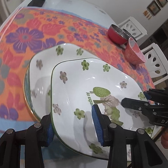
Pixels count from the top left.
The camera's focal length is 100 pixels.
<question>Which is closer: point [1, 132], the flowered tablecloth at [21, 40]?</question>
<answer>point [1, 132]</answer>
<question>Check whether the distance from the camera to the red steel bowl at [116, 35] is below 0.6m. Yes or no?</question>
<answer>yes</answer>
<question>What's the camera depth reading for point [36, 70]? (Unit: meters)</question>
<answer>approx. 0.143m</answer>
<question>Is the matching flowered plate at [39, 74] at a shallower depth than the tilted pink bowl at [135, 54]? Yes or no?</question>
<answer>yes</answer>
